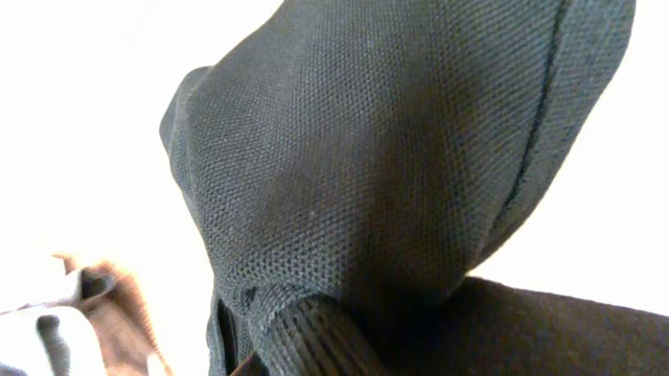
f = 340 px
The real-world distance between the point at column 223, row 217 and the point at column 583, row 256 is approximately 179 millimeters.
As the crow flies, the point at column 633, row 63 to the point at column 446, row 101 is 140 millimeters.
Between the point at column 223, row 217 and the point at column 583, row 256, the one that lies farther from the camera is the point at column 583, row 256.
The camera sees the point at column 633, row 63 at a depth of 153 millimeters.
The camera is separated from the point at column 446, row 101 by 76 millimeters.
